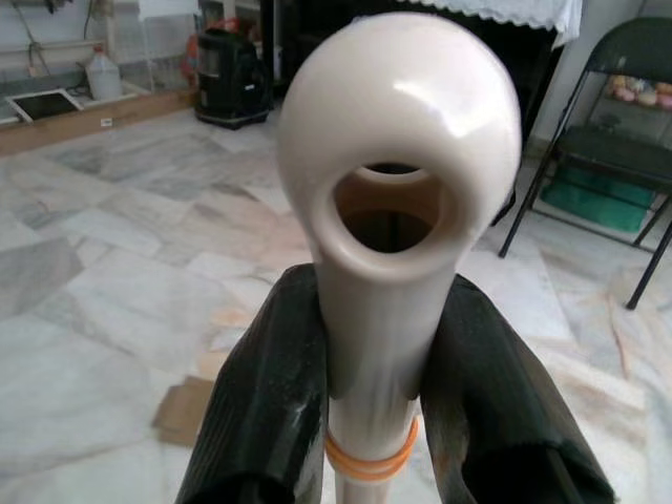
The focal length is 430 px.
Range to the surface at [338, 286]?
6 cm
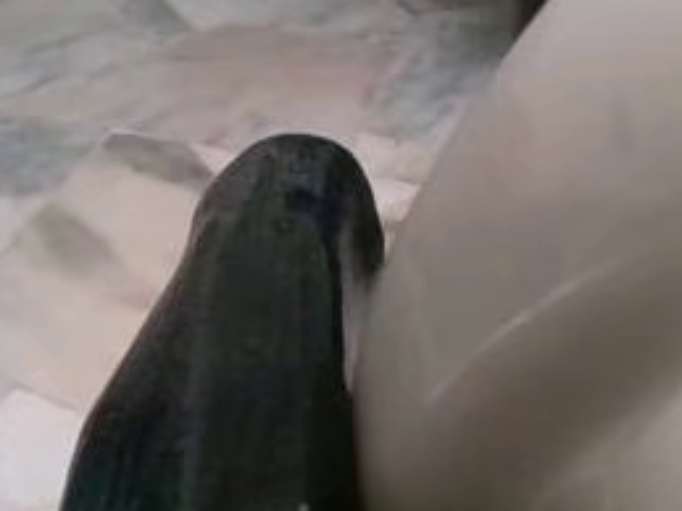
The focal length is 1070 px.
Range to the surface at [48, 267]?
118 cm
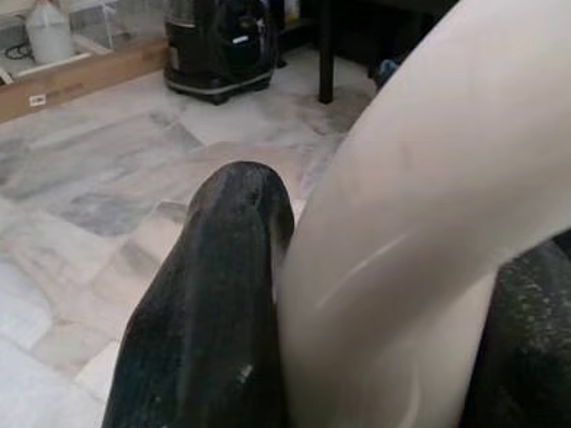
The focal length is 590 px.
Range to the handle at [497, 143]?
8 cm
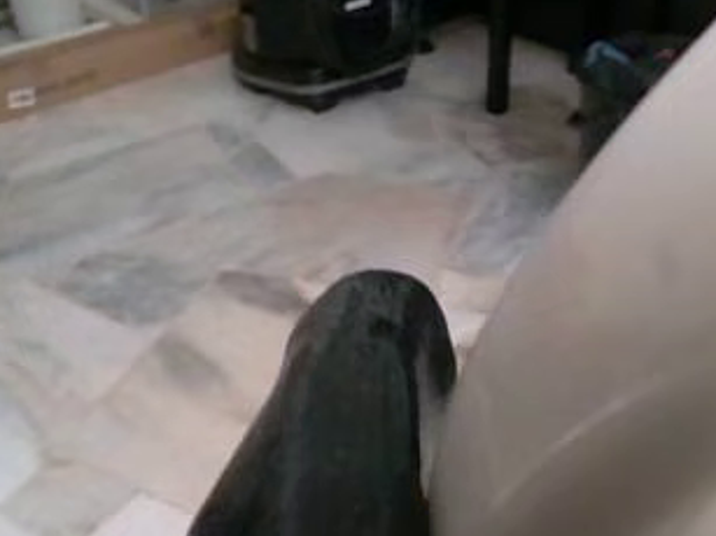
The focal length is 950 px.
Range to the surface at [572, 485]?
8 cm
